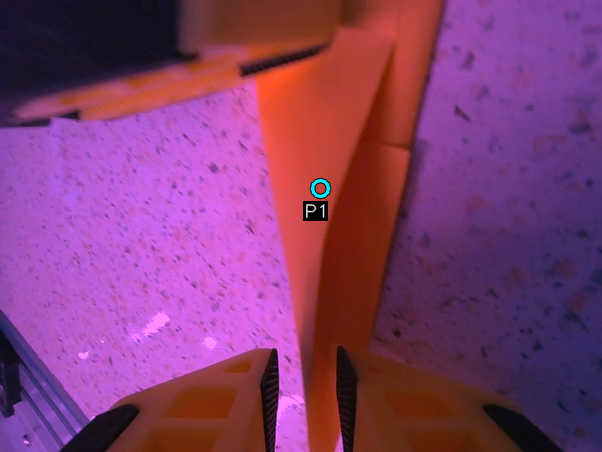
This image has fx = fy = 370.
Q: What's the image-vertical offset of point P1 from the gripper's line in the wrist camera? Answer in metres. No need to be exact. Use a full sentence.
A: Aligning the fingers with point P1, as seen in the wrist camera, takes a vertical move of 0.04 metres up.
